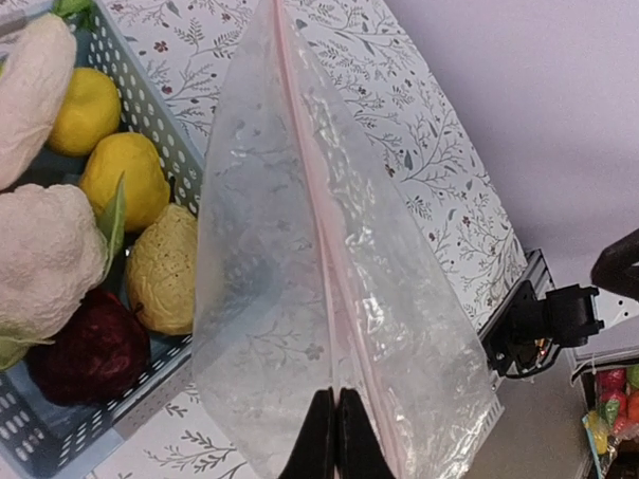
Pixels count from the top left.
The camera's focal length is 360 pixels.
**Question:** fingers to the food at (161, 262) how far
**Answer:** 0.155 m.

